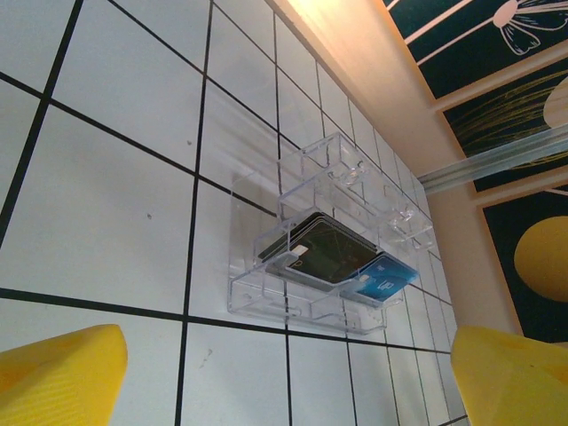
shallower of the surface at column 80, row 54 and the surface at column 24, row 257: the surface at column 24, row 257
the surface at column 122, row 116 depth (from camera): 21.5 centimetres
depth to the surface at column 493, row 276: 76.6 centimetres
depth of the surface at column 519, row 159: 80.4 centimetres
